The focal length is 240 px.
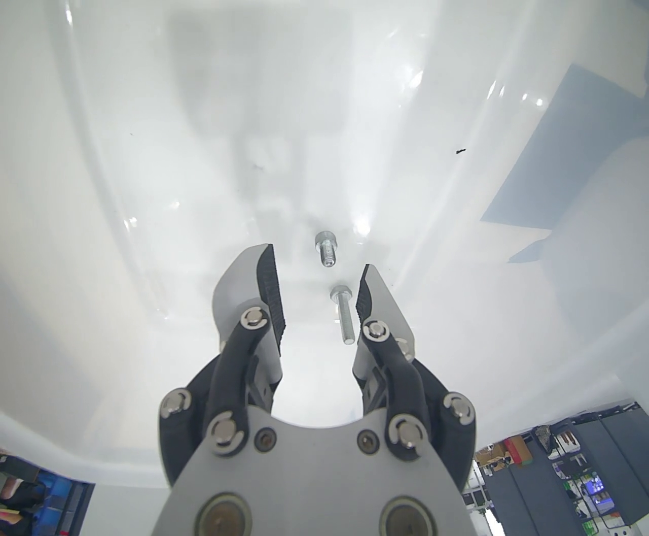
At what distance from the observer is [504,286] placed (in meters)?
0.186

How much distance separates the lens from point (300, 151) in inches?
4.44

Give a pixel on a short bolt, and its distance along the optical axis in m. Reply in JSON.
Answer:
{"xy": [325, 247], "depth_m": 0.141}

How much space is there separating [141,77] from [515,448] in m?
5.365

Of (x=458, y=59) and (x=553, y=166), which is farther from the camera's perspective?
(x=553, y=166)

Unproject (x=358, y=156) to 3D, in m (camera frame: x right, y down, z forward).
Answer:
(0.021, -0.055, 0.116)

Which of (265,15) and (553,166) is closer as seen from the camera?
(265,15)

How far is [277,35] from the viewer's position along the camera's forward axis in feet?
0.280

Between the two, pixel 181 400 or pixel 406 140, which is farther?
pixel 406 140

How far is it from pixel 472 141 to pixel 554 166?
0.182 feet

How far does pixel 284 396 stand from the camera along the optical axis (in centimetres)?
28.2

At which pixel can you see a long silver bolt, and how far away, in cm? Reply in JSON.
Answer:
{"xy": [341, 314], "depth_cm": 16.3}

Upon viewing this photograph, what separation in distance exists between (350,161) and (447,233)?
78 millimetres

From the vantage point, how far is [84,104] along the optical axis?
0.300 ft

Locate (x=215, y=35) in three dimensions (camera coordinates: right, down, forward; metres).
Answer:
(-0.037, -0.087, 0.083)

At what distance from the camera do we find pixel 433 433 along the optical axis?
6.6 cm

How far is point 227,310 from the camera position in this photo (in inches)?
3.66

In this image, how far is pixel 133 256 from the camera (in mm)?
141

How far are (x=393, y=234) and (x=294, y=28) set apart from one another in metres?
0.107
